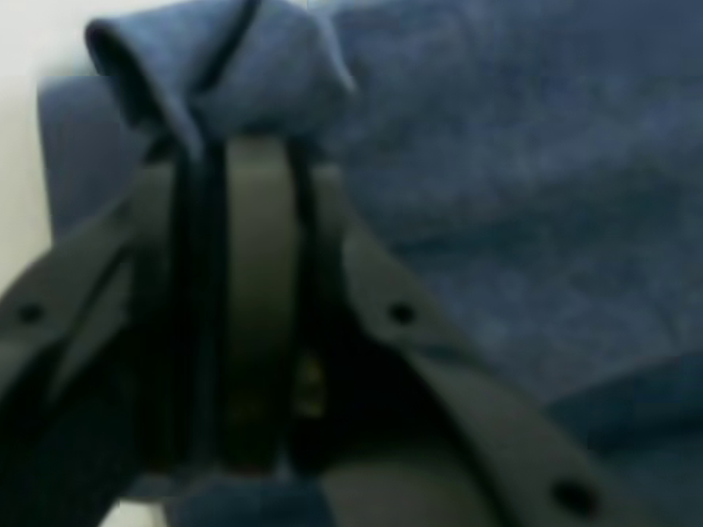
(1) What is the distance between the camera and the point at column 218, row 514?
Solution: About 0.175 m.
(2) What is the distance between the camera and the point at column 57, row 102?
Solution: About 0.174 m.
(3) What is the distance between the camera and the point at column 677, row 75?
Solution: About 0.173 m.
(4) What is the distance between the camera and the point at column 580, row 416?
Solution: About 0.175 m.
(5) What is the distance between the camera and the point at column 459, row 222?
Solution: About 0.168 m.
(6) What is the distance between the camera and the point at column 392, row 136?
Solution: About 0.164 m.
